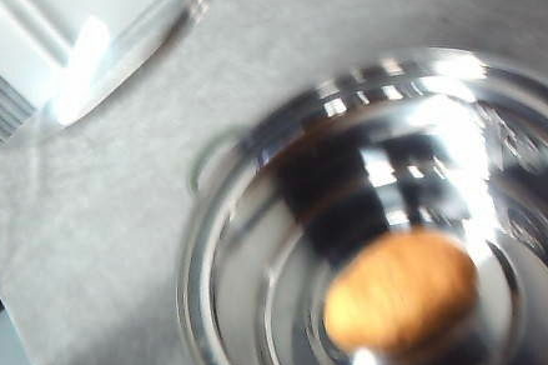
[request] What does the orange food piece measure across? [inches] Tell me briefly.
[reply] Looks like 2.5 in.
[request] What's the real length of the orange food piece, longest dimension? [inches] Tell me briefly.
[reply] Probably 3.5 in.
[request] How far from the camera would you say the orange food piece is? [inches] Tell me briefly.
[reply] Around 12.2 in.
